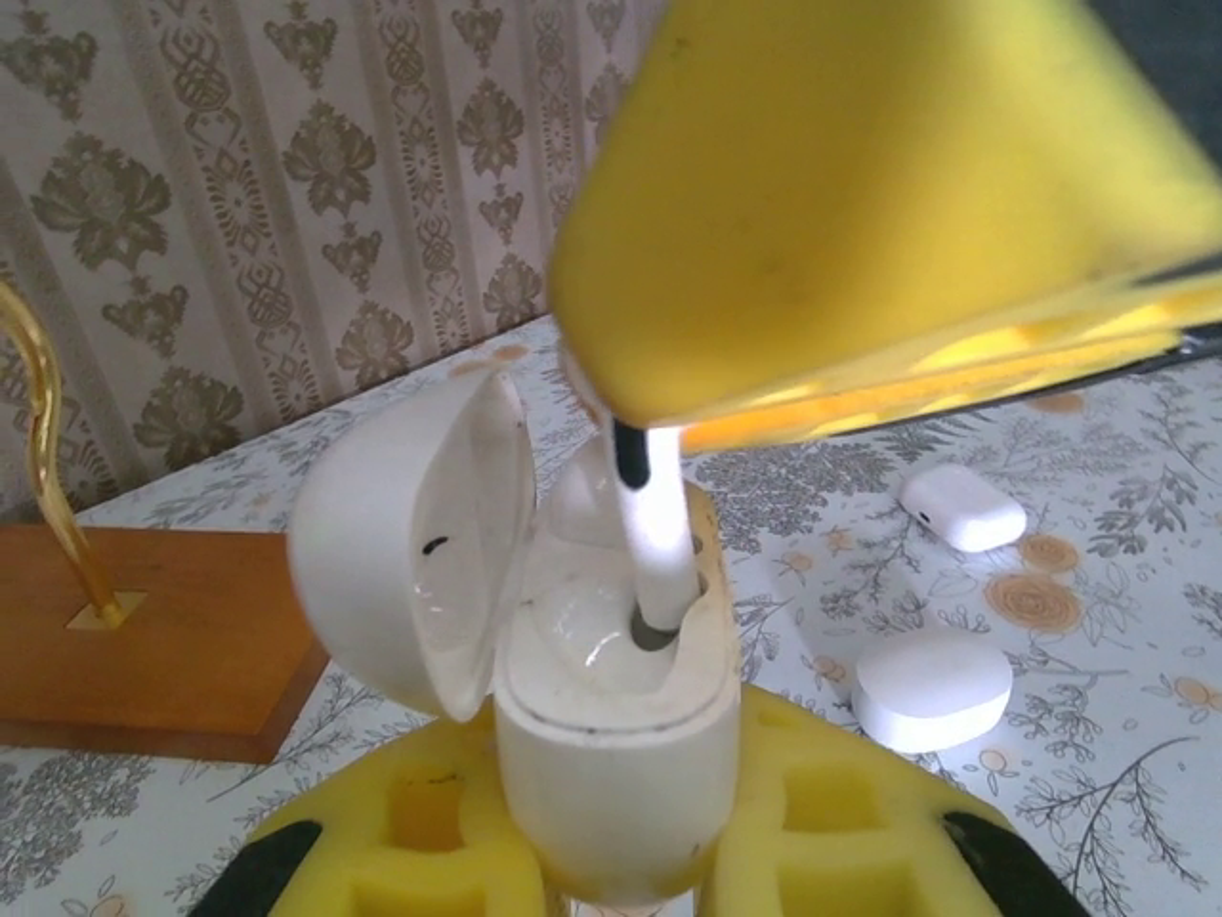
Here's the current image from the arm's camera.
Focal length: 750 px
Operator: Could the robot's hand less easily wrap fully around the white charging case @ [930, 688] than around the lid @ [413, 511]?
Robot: yes
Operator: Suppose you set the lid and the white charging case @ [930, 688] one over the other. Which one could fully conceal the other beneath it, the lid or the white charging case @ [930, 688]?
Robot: the white charging case
